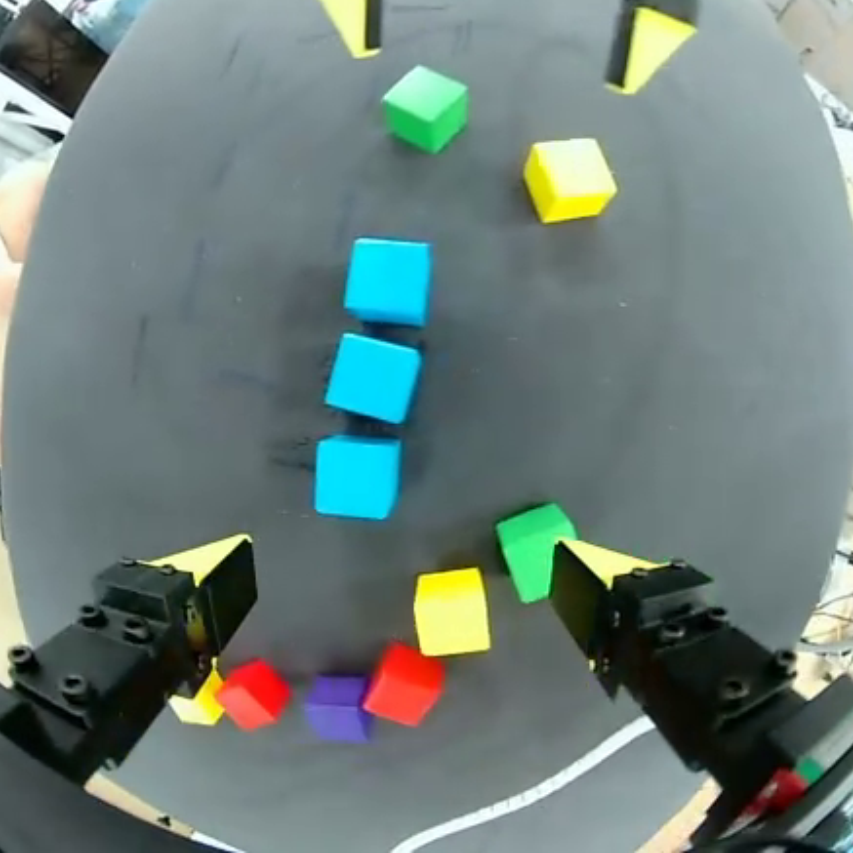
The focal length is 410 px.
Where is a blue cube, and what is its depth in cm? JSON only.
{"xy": [389, 272], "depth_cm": 16.2}
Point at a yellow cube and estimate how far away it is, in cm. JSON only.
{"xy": [449, 604], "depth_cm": 15.8}
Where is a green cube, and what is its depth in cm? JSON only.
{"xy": [428, 102], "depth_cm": 15.8}
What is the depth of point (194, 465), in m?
0.20
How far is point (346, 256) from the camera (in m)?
0.19
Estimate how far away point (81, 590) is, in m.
0.21
